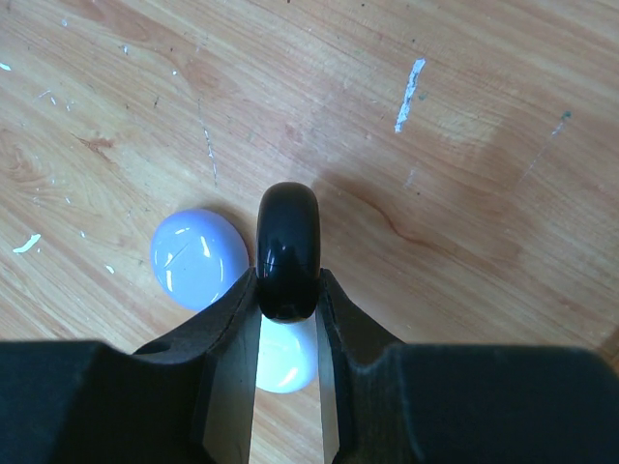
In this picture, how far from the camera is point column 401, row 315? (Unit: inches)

6.3 inches, roughly.

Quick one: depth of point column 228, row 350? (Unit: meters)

Its depth is about 0.078 meters.

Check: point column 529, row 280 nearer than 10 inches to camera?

yes

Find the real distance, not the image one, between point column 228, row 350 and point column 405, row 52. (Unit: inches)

Close to 4.6 inches.

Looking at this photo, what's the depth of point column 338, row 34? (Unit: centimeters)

Roughly 14.0 centimeters from the viewpoint.

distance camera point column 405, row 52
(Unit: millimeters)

Its depth is about 133 millimeters.

